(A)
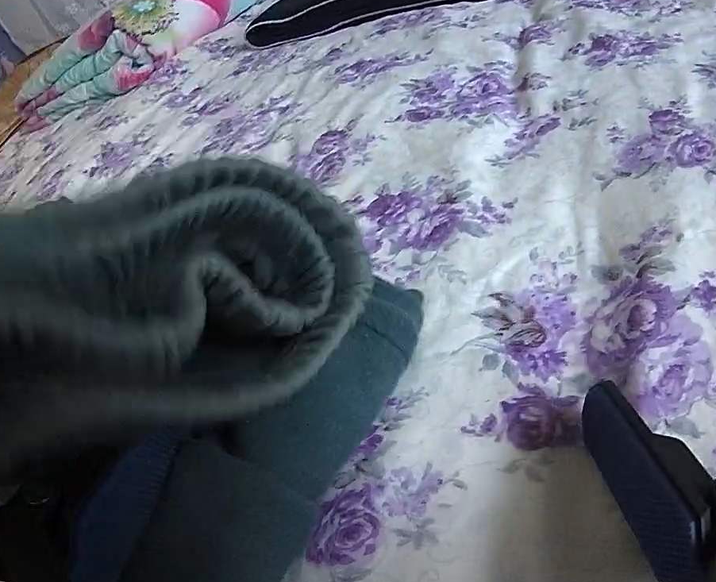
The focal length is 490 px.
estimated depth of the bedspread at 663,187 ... 14.3 cm
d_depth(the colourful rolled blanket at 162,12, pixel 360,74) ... 20.9 cm
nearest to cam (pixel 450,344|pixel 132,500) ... Pixel 132,500
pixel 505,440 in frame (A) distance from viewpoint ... 11.2 cm
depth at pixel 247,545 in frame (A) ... 9.5 cm
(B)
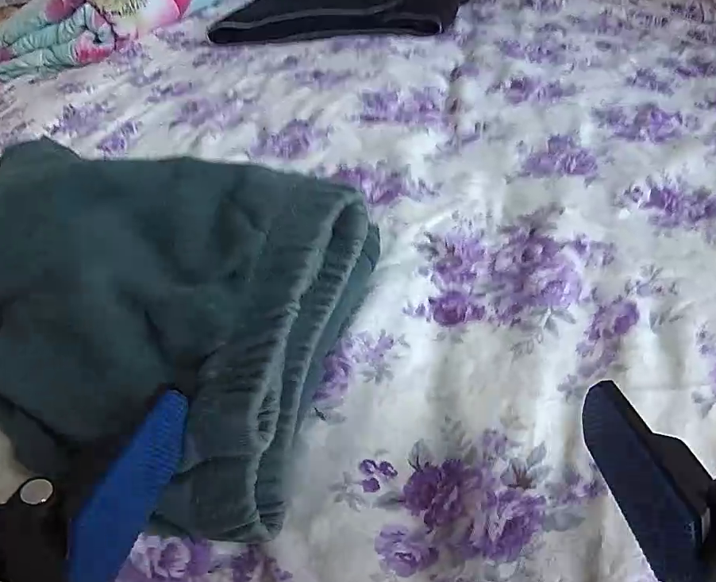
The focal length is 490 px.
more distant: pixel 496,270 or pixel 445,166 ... Pixel 445,166
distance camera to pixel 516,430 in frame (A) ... 11.3 cm
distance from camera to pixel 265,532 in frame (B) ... 11.6 cm
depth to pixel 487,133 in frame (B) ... 27.0 cm
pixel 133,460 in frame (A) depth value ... 8.7 cm
